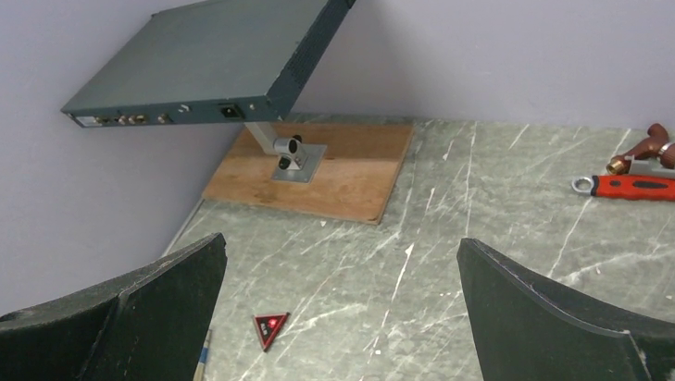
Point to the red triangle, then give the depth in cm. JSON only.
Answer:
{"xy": [271, 327], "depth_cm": 64.9}

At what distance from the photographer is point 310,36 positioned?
1.721ft

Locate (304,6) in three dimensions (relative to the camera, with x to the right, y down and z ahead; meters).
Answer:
(-0.046, -0.260, 0.571)

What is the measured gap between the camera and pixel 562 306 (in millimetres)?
80

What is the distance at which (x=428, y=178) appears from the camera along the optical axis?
0.71m

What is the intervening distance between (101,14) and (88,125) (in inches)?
8.67

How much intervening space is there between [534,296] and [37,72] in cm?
82.7

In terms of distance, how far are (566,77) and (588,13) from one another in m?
0.11

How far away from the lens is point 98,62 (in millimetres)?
753

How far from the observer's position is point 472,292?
0.13 m

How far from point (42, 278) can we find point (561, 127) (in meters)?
0.94

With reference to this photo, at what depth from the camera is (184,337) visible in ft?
0.38

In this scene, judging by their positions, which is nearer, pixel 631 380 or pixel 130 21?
pixel 631 380

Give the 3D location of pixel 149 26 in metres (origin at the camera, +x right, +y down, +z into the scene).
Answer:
(-0.362, -0.317, 0.790)

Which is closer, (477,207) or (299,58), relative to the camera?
(299,58)

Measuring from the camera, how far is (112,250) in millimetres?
822

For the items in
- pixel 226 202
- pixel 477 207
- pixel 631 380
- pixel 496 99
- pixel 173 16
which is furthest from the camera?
pixel 226 202

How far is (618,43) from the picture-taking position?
51.5cm
